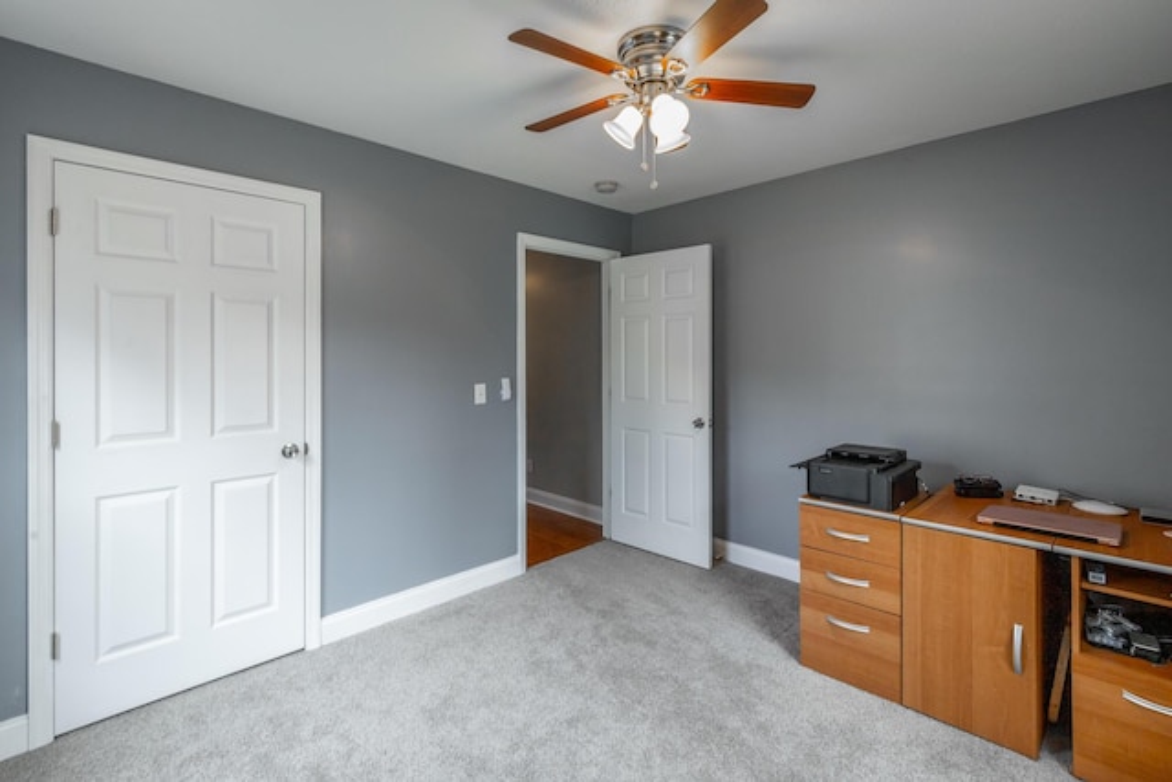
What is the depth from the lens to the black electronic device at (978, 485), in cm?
240.6
